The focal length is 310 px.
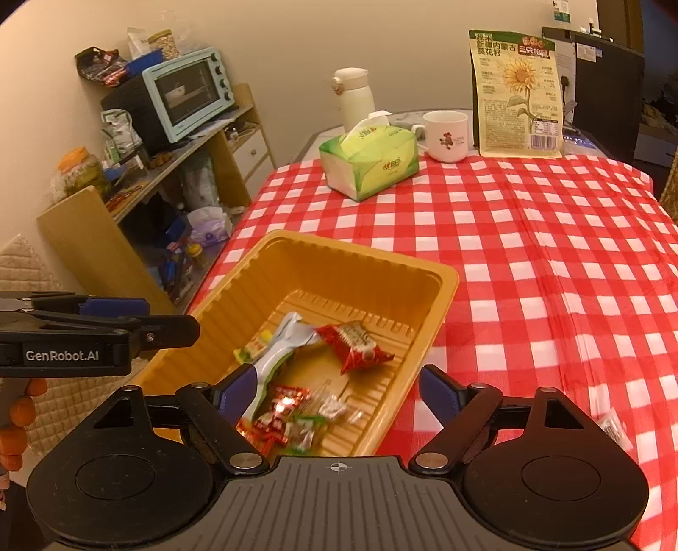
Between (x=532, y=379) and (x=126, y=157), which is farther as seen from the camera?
(x=126, y=157)

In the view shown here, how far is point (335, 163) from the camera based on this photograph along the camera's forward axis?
46.5 cm

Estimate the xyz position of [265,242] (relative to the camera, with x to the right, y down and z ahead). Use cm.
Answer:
(-7.9, -5.6, 33.9)

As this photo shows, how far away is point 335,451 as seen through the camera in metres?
0.234

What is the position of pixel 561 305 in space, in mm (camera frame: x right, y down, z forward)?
(231, 12, 270)

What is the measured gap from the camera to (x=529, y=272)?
313 millimetres

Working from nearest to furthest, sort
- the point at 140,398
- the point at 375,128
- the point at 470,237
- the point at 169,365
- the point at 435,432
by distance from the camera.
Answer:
1. the point at 140,398
2. the point at 435,432
3. the point at 169,365
4. the point at 470,237
5. the point at 375,128

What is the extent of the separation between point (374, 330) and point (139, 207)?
1.044 m

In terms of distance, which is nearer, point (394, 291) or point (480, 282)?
point (394, 291)

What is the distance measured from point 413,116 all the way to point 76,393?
1.142 m

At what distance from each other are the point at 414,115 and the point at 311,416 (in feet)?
2.448

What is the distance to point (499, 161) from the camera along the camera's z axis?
0.494 m

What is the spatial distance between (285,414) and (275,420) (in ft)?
0.033

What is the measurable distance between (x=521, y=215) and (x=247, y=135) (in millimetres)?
1137

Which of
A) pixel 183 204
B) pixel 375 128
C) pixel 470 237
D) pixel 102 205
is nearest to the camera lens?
pixel 470 237

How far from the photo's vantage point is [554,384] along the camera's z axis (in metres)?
0.224

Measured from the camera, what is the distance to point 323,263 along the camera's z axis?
0.324 m

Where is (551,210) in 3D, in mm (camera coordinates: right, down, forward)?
(314, -122, 378)

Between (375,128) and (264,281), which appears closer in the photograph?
(264,281)

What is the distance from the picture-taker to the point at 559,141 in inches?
18.34

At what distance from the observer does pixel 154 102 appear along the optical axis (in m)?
0.743

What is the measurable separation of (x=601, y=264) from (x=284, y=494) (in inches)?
16.83

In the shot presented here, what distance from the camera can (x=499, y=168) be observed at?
47.4 cm
